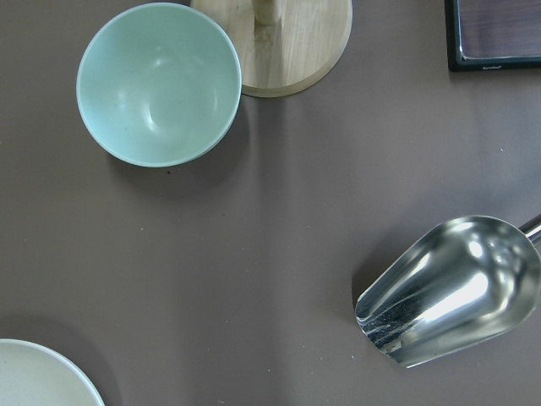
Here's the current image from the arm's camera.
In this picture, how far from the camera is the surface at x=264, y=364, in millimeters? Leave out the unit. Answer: 348
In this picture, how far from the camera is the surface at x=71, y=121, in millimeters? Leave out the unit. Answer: 374
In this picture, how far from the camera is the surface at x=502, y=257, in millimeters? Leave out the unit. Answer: 310
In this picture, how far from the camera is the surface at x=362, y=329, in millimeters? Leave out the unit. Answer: 339
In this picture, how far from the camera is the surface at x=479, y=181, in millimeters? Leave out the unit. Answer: 345
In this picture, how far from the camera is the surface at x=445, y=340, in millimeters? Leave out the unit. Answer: 318
